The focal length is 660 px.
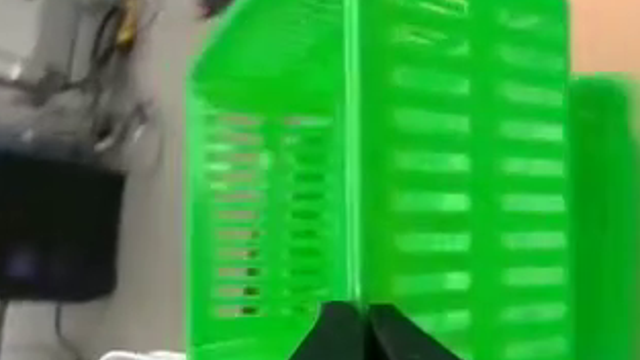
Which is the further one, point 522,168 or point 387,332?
point 522,168

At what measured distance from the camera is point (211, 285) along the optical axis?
287 millimetres

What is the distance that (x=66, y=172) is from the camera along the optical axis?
219.9cm

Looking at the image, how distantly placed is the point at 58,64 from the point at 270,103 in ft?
8.465

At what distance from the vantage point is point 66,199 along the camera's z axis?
219.8 cm

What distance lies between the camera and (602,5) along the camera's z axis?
281 mm

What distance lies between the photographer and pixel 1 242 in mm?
2046

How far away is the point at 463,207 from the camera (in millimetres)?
156

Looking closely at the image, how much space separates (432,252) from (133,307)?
2184 mm

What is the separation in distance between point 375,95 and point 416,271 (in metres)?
0.039

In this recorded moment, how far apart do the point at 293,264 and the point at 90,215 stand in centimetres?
211.6

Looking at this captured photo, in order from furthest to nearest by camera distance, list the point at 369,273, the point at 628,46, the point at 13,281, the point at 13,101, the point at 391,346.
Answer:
the point at 13,101
the point at 13,281
the point at 628,46
the point at 369,273
the point at 391,346

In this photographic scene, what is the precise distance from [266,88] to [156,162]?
2.008 metres

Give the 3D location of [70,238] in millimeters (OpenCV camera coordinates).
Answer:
(-843, 198, 2204)

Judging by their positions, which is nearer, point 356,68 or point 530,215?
point 356,68

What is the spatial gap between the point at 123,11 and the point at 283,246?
244.6cm

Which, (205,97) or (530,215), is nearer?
(530,215)

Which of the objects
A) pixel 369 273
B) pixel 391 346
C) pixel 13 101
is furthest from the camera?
pixel 13 101

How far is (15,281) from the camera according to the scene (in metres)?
2.080

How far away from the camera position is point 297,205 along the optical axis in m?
0.295

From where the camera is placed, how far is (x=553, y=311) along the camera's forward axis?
0.176 metres

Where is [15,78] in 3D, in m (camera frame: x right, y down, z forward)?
(-1.230, -0.406, 2.657)

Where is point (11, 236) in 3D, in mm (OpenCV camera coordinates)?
(-981, 179, 2066)
